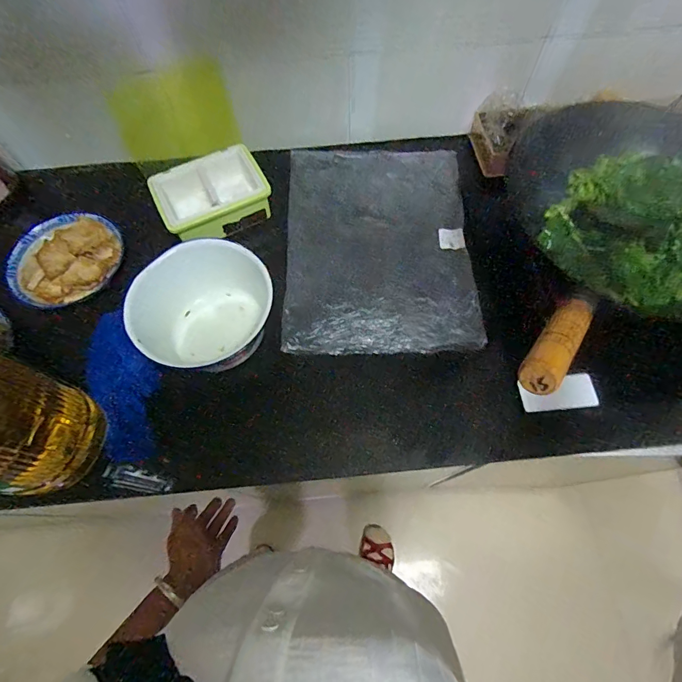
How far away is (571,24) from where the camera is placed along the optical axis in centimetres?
60.7

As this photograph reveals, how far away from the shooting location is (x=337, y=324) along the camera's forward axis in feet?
1.98

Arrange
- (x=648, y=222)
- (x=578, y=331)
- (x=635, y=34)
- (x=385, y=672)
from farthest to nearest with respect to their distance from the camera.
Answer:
(x=635, y=34), (x=648, y=222), (x=578, y=331), (x=385, y=672)

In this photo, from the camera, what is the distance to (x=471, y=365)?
0.57m

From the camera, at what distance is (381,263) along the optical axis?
2.115 feet

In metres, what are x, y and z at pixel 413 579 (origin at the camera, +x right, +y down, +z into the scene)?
(0.201, 0.657, 1.118)

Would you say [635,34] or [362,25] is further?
[635,34]

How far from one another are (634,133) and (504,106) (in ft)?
0.72

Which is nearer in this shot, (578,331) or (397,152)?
(578,331)

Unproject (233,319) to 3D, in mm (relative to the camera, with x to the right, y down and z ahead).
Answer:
(-164, -33, 619)

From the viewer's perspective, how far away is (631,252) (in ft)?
1.80

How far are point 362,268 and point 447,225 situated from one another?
0.16 meters

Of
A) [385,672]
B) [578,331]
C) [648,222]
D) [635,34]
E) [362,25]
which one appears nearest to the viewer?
[385,672]

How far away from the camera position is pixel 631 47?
27.76 inches

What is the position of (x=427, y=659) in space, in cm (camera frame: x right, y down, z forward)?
(4.9, 18.1, 23.1)

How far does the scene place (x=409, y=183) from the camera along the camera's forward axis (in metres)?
0.71

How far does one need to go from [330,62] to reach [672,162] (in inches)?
20.48

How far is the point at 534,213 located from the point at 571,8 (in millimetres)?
311

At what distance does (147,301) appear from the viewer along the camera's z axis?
0.55 metres

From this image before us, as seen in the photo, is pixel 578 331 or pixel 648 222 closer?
pixel 578 331

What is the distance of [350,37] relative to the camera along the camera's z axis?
0.62 meters

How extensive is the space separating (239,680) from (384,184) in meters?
0.69

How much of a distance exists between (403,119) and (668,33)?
1.485 feet
